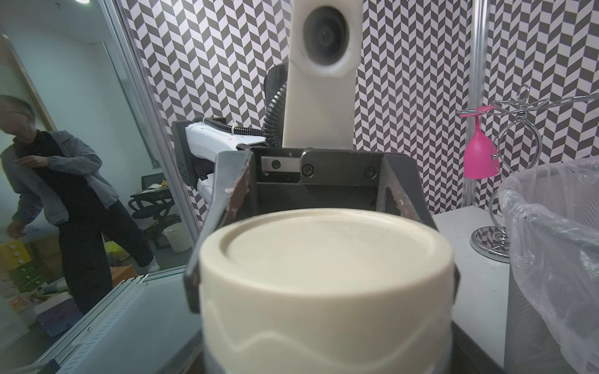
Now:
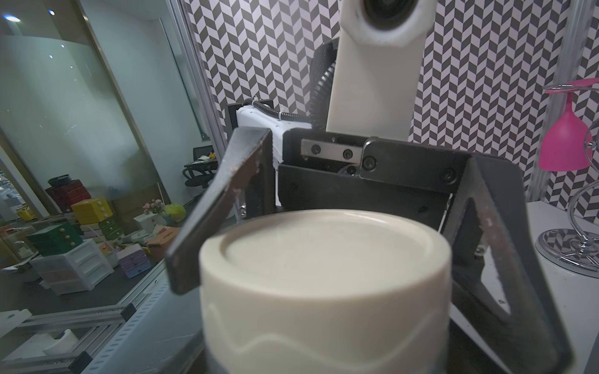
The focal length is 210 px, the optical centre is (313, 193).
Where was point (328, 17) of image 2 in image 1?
[278, 50]
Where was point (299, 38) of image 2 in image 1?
[252, 67]
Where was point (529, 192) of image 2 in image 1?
[463, 199]
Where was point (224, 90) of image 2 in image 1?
[175, 113]
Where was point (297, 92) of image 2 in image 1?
[252, 116]
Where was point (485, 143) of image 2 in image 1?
[423, 157]
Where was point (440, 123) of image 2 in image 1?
[383, 142]
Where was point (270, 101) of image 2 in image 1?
[222, 119]
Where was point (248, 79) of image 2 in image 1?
[201, 104]
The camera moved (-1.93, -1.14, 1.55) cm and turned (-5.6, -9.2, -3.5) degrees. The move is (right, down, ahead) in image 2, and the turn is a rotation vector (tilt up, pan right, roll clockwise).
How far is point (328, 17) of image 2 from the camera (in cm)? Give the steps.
Same point in image 1: (278, 50)
Lens distortion: small, but non-square pixels can throw off triangulation
Depth by eye ≈ 53.5 cm
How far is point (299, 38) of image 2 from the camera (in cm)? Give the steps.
Same point in image 1: (252, 67)
Lens distortion: small, but non-square pixels can throw off triangulation
Depth by eye ≈ 55.2 cm
